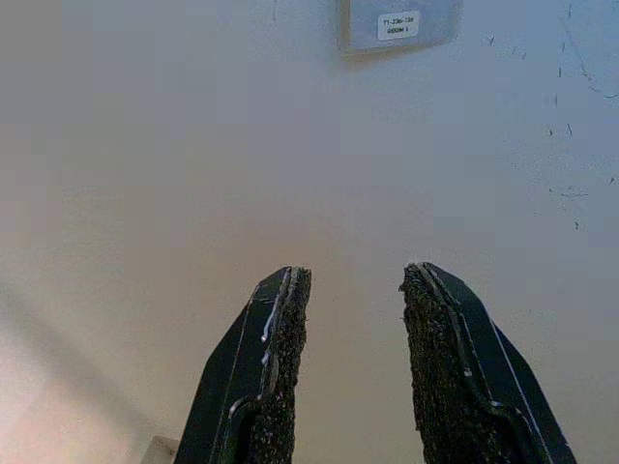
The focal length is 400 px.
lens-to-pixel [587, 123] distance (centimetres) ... 19.7
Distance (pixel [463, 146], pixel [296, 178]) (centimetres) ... 10.0
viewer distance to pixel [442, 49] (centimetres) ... 18.5
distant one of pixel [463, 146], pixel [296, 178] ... pixel [296, 178]
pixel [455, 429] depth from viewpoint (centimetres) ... 7.2
